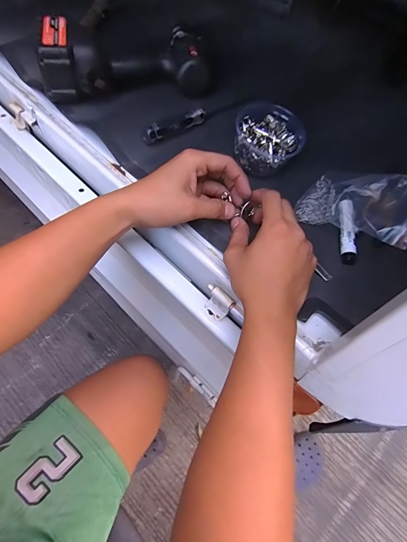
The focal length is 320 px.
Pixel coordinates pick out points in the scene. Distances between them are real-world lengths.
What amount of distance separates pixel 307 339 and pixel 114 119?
1.341 ft

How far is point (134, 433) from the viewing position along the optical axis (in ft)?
1.760

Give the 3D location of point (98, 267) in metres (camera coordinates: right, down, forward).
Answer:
(-0.203, -0.006, 0.620)

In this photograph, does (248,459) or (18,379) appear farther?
(18,379)

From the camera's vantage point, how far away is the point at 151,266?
0.422 metres

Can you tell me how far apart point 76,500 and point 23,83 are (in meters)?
0.627

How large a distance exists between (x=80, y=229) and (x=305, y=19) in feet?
2.298

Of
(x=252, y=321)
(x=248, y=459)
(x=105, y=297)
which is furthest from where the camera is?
(x=105, y=297)

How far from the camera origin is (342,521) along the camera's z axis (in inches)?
34.54

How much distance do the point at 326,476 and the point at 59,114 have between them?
3.617 ft

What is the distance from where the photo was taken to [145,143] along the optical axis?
1.526 feet

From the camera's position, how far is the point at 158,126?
44.8cm

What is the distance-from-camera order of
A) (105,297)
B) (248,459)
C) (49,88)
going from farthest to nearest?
(105,297), (49,88), (248,459)

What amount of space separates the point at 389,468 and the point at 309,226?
92.3 cm

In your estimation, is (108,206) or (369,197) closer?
(108,206)

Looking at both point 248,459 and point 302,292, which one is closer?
point 248,459

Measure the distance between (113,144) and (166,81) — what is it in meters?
0.151

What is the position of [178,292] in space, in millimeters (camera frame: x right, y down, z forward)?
(-32, 28, 407)

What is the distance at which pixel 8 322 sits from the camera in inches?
12.61

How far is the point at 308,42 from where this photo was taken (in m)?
0.714

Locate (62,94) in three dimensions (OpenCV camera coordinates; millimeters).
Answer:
(-205, -259, 468)

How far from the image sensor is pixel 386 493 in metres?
0.910

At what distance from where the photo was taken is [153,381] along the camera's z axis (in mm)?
562
